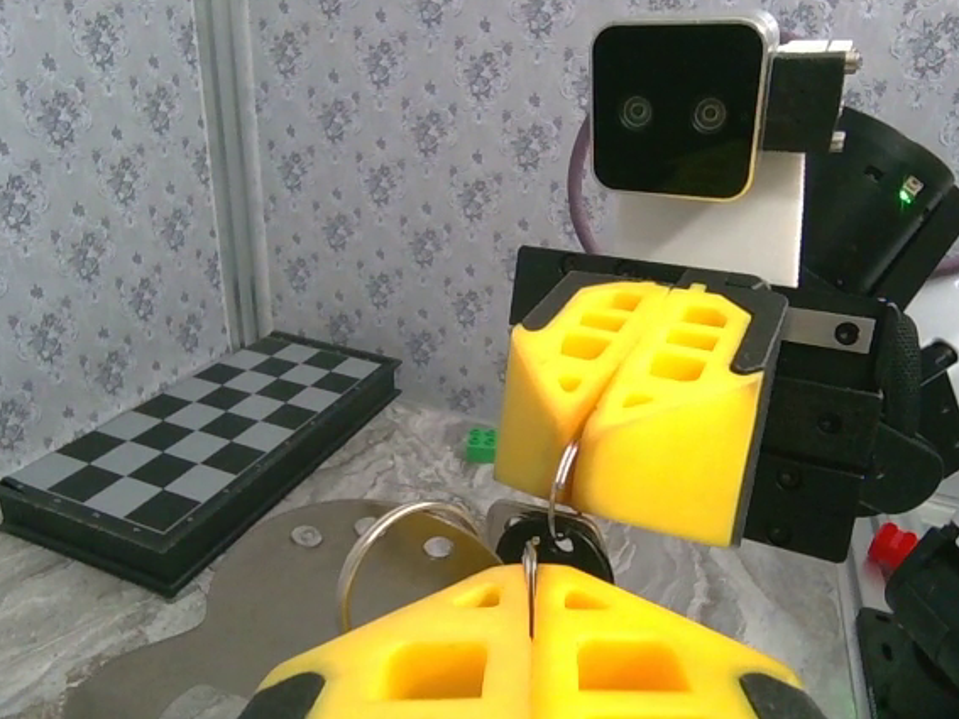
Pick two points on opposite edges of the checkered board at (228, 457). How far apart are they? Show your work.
True size ~ 36.0 cm
Edges: (60, 550), (396, 365)
Apparent size = sqrt((396 - 60)**2 + (550 - 365)**2) = 384 px
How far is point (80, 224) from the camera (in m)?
0.640
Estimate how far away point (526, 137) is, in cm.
69.4
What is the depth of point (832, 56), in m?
0.150
